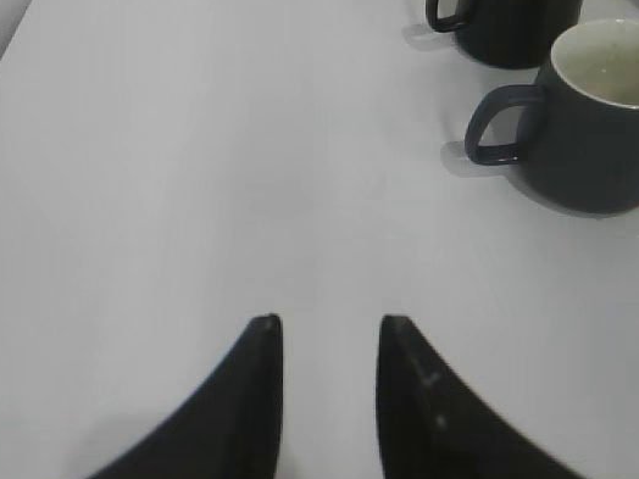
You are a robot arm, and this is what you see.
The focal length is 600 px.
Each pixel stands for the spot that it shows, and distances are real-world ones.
> how far away is point (176, 455) from point (27, 355)
28.2 cm
> Estimate depth: point (27, 355).
31.9 cm
> Which one's further back, point (176, 455) or point (173, 363)?
point (173, 363)
> Compared to point (320, 295), how much farther from the lens is point (426, 101)?
9.4 cm
> Report the depth value at point (468, 129).
34.9 cm
> From this vantage point, how far off is point (248, 189)?
38.2 cm
